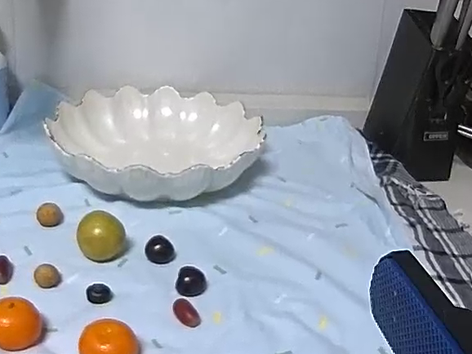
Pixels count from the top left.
Question: If a tape measure were stretched from the black knife block at (413, 117) to the green fruit at (100, 235), which way would it unroll in the image, right or left?
Options: left | right
Answer: left

Question: Which way should the white scalloped bowl at (141, 147) slide to reach the farther side edge of the photo, right or left?
Options: left | right
Answer: right

Question: Which way, rightward or leftward in the camera's view, must the green fruit at (100, 235) be slid to knock into the black knife block at (413, 117)?
Options: rightward | leftward
Answer: rightward

Question: Suppose the photo fades out column by column, beginning on the left. Is the white scalloped bowl at (141, 147) gone before the middle of the picture?
Options: no | yes
Answer: yes

